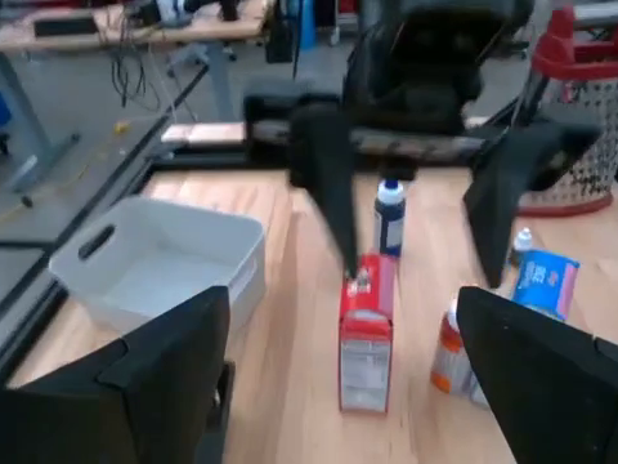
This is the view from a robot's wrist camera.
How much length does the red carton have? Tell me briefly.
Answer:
Around 0.132 meters, longest side.
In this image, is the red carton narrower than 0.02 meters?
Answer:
No
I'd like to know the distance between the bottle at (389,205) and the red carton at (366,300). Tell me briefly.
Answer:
About 0.189 meters apart.
